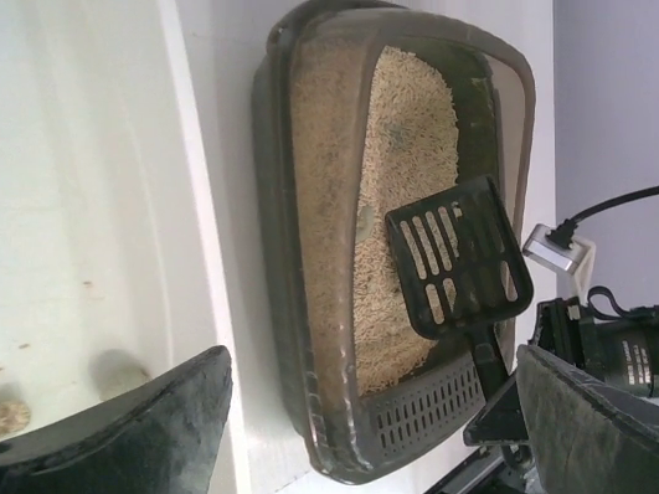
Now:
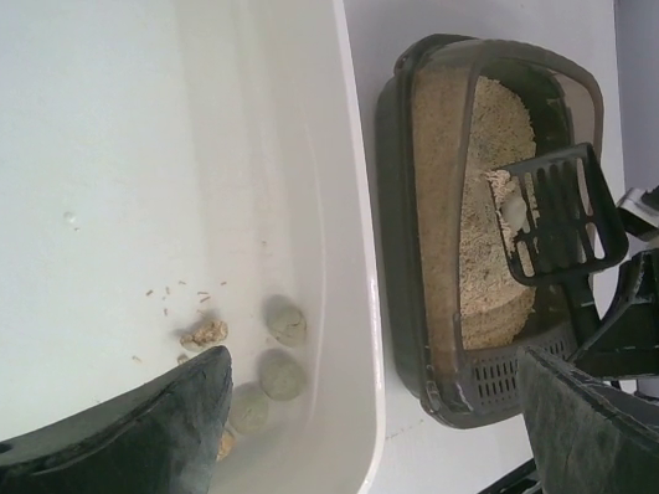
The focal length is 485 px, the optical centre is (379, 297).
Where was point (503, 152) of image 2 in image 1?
[420, 139]
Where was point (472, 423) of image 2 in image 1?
[370, 477]
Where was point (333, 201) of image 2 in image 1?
[172, 238]
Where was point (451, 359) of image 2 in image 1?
[344, 416]
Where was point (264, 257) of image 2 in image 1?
[90, 302]
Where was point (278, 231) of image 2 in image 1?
[108, 266]
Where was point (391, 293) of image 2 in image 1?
[275, 327]
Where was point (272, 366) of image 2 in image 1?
hidden
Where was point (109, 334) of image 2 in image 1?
out of view
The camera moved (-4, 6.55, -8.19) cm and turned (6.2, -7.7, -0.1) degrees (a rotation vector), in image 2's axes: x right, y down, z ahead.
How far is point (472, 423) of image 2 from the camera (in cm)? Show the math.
Match in image 1: (370, 477)
Lens distortion: small
Without the rotation = (370, 477) rotated by (-6.2, 7.7, 0.1) degrees = (436, 541)
Shift in y = 541 - 423 = 118 px
Pixels from centre = 541 - 297 = 244 px
Depth = (focal length * move down - pixels from centre * move ahead) / shift = (485 * 6.55 - 244 * (-8.19)) / 118 = (3176.75 - (-1998.36)) / 118 = 5175.11 / 118 = 43.9 cm
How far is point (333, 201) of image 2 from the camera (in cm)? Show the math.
Match in image 1: (172, 238)
Lens distortion: small
Without the rotation = (172, 238) rotated by (-6.2, 7.7, 0.1) degrees = (247, 292)
Shift in y = 292 - 201 = 91 px
Pixels from centre = 292 - 297 = -5 px
Depth = (focal length * move down - pixels from centre * move ahead) / shift = (485 * 6.55 - (-5) * (-8.19)) / 91 = (3176.75 - 40.95) / 91 = 3135.8 / 91 = 34.5 cm
